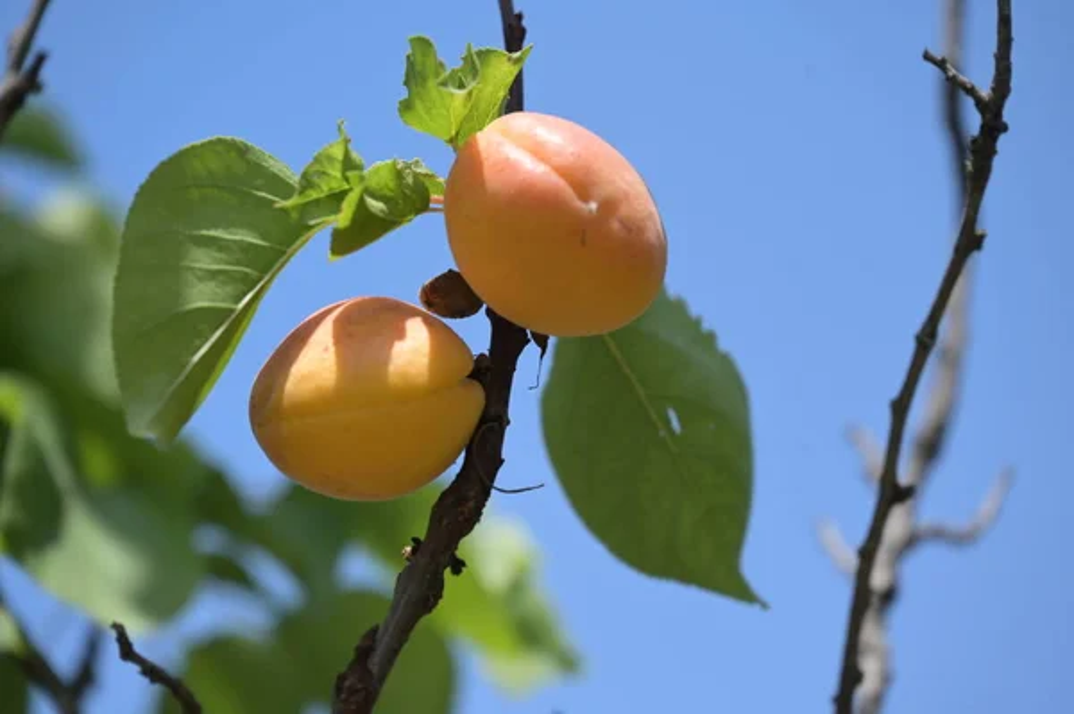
measured depth of the small leaf at (657, 446) (millimetres)	428
measured depth of the thin twig at (972, 525) (millimetres)	587
measured depth of the yellow apricot at (366, 399) (millimetres)	364
